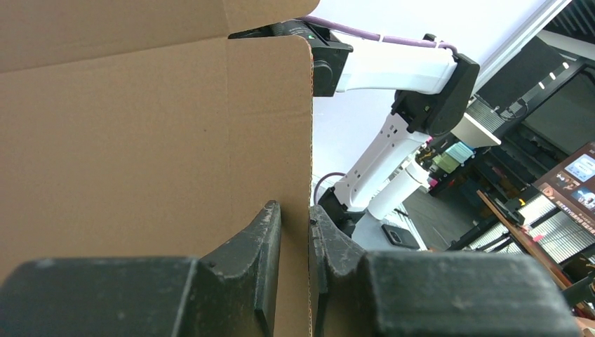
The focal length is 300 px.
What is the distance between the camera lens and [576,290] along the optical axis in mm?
929

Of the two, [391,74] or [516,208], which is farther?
[516,208]

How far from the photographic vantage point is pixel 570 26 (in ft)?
13.110

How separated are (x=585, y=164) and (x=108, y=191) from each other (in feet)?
13.323

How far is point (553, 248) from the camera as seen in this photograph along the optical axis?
2.815 meters

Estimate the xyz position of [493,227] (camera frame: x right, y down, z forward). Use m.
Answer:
(2.088, 0.602, 3.197)

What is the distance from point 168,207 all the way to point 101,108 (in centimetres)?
6.8

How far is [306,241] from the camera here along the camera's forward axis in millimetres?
135

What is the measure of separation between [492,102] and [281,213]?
1080mm

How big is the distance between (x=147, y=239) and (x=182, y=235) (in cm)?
2.2

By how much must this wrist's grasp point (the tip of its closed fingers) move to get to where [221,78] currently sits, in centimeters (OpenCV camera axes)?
(-3.7, -6.5, 0.6)

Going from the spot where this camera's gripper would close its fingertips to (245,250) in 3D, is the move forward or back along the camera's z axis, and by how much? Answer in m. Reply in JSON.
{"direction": "back", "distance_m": 0.066}

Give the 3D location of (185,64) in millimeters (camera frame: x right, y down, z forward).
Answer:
(-59, -56, 158)

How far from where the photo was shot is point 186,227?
0.160 metres

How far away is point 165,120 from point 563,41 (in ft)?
18.603

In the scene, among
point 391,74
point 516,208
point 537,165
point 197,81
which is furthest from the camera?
point 537,165

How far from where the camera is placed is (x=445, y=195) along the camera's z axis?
16.907ft

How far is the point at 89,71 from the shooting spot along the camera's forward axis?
0.532 feet

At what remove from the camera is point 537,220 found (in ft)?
9.743

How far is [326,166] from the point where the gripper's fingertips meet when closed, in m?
0.808

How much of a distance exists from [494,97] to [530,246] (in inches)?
88.06

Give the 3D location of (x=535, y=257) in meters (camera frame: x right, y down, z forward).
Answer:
(1.921, 0.699, 2.416)

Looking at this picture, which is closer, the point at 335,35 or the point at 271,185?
the point at 271,185

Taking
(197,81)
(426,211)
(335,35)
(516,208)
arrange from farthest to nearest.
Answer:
(426,211), (516,208), (335,35), (197,81)

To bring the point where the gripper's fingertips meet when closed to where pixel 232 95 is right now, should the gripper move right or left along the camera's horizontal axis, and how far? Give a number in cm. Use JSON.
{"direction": "left", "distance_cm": 3.1}

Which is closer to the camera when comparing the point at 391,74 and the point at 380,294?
the point at 380,294

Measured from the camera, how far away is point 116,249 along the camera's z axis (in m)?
0.173
